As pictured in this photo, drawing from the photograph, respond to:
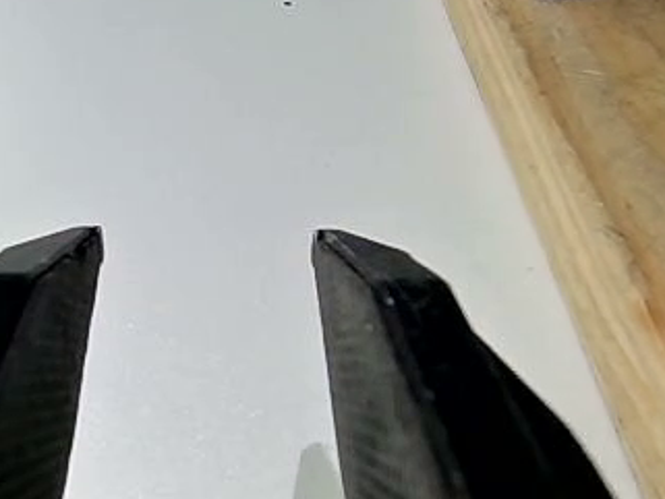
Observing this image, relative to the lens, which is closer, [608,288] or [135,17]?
[608,288]

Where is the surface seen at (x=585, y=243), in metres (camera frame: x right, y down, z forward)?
(0.060, -0.002, 0.166)

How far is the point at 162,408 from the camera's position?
0.158m

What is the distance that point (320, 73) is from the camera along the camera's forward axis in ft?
0.748

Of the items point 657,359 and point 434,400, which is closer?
point 434,400

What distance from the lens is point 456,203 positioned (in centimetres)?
19.6

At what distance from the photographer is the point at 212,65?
9.17 inches

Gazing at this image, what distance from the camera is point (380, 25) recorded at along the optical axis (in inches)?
9.52

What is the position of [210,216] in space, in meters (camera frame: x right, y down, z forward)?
(-0.038, -0.010, 0.193)

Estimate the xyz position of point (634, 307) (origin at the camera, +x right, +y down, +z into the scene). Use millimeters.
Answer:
(65, 12, 153)

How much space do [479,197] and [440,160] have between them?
18 mm

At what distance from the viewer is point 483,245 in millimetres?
189

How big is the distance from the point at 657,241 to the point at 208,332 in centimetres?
11.1

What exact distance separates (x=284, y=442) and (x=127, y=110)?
0.442ft

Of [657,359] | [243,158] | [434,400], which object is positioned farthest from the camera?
[243,158]

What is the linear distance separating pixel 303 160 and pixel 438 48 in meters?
0.070

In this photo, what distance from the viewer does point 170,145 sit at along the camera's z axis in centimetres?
21.1

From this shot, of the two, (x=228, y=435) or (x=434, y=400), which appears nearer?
(x=434, y=400)

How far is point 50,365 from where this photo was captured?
7.2cm

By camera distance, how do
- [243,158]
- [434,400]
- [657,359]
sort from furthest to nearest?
[243,158] > [657,359] > [434,400]

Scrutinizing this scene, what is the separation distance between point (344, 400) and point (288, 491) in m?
0.074

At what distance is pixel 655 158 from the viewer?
0.571ft

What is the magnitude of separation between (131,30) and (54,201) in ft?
0.300
